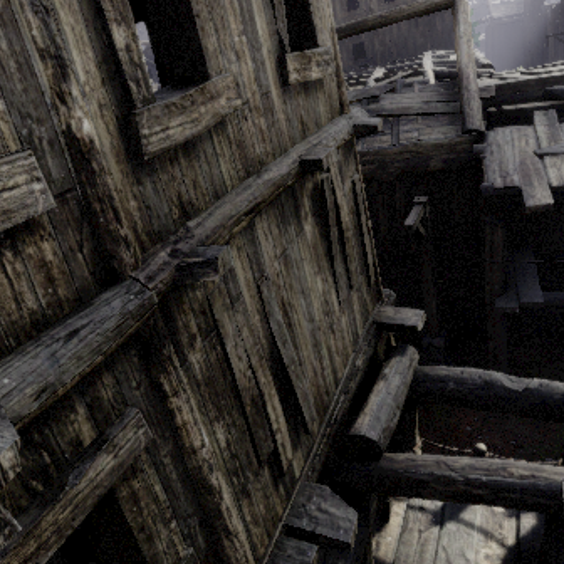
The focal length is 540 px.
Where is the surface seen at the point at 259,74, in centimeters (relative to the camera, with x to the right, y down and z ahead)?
(-21, -189, 471)

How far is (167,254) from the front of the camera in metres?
3.44

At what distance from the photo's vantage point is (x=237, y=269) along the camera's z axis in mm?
4298

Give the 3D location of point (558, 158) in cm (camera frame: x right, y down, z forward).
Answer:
(569, -259, 1103)

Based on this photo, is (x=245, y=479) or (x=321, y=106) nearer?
(x=245, y=479)

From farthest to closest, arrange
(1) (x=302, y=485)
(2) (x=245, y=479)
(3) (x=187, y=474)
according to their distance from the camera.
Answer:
(1) (x=302, y=485)
(2) (x=245, y=479)
(3) (x=187, y=474)

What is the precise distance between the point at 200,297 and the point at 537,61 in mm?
54953

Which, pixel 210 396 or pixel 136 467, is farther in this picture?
pixel 210 396

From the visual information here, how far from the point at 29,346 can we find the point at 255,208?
2250mm

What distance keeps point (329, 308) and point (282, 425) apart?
1726 mm

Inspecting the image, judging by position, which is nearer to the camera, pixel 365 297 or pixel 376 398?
pixel 376 398

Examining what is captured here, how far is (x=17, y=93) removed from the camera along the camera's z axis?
256cm

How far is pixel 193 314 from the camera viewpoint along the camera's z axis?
379 centimetres

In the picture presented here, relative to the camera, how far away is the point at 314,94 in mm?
5913

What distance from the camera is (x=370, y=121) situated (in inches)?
262

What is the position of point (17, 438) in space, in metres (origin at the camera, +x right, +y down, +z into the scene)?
(-1.03, 0.60, 2.14)

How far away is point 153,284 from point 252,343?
138cm

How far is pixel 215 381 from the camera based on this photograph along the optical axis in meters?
4.03

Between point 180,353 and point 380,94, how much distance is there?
1289 centimetres

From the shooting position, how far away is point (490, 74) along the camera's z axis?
787 inches

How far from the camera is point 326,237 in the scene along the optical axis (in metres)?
6.06

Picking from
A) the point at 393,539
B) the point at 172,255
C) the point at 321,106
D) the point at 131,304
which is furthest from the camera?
the point at 393,539

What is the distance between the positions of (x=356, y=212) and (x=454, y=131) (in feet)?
24.7
